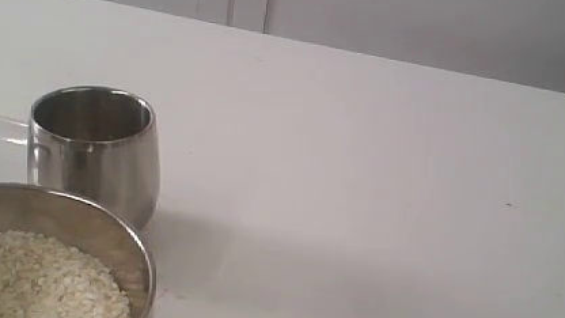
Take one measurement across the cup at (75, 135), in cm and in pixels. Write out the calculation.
Actual size ≈ 7.9 cm
Opposite edges: (29, 116), (158, 171)
Apparent size = √((158 − 29)² + (171 − 116)²) = 140 px
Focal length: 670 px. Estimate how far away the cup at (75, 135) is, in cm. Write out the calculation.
Distance = focal length × actual size ÷ apparent size = 670 × 7.9 ÷ 140 = 37.8 cm
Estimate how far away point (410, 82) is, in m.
0.697
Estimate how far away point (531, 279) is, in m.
0.443
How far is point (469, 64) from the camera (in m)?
1.063
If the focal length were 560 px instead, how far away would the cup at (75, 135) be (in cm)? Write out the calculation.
Distance = focal length × actual size ÷ apparent size = 560 × 7.9 ÷ 140 = 31.6 cm
